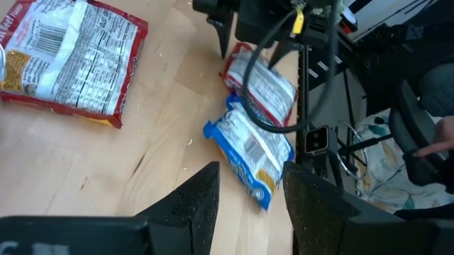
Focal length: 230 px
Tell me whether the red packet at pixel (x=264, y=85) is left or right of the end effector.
right
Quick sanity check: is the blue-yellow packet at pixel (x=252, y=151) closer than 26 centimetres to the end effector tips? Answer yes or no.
yes
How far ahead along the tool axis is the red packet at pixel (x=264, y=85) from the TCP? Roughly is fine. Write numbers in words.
twenty-six centimetres
